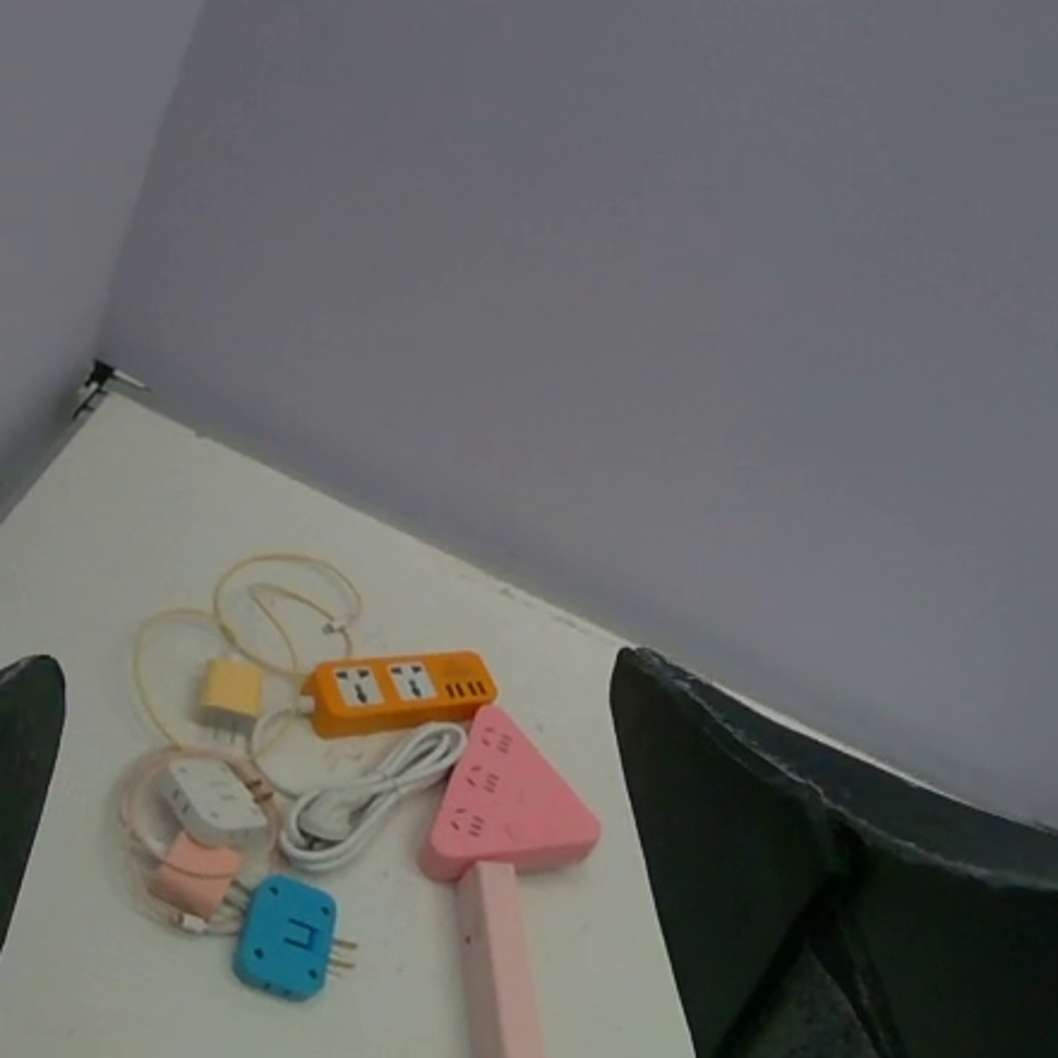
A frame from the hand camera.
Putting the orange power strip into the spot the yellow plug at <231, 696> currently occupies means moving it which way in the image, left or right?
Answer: Left
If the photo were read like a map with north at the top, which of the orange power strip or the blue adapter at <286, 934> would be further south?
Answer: The blue adapter
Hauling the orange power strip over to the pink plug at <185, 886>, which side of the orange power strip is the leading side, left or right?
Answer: Left
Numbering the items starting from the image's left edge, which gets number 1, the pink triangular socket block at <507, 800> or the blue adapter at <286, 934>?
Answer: The blue adapter
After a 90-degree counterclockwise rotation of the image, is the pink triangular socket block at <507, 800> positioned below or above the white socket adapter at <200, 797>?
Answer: Above
